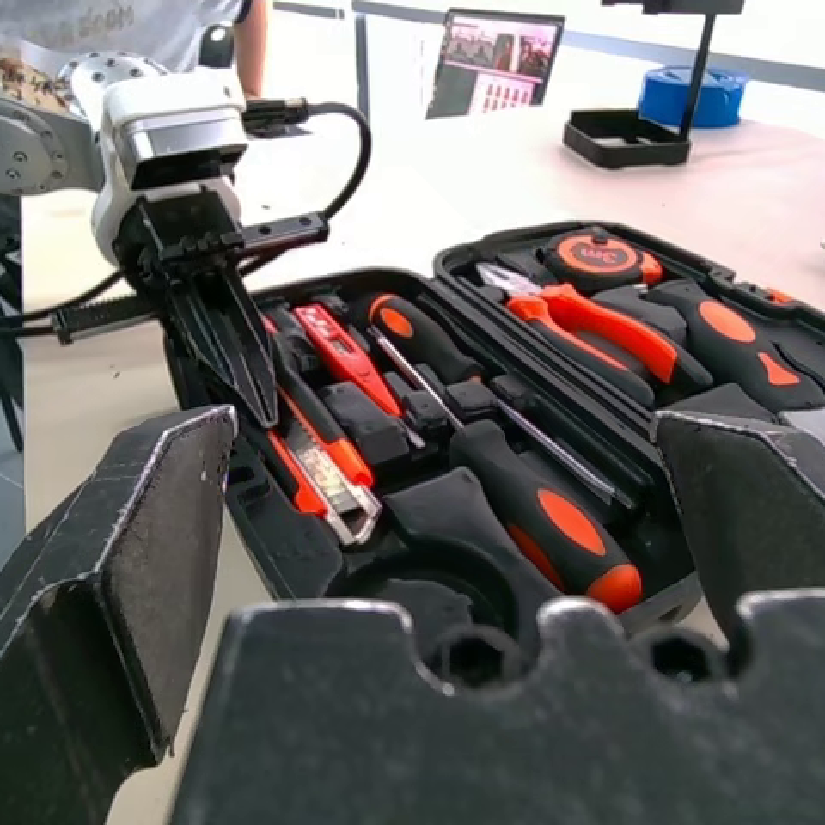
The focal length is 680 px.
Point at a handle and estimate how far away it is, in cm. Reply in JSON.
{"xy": [571, 549], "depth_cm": 21.5}
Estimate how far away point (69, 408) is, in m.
0.32
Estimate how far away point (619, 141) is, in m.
0.70
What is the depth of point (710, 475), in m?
0.09
